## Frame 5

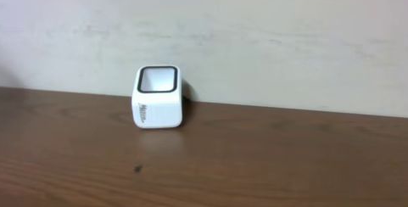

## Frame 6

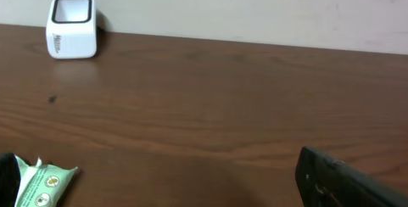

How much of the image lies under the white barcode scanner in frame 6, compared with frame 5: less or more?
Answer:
More
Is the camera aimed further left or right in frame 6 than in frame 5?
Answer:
Right
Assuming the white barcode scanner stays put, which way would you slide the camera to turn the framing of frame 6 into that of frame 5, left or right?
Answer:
Left
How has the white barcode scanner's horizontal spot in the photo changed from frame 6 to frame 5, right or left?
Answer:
Right
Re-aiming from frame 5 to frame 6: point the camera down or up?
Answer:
Down
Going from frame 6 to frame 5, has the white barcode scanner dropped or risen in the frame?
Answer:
Dropped
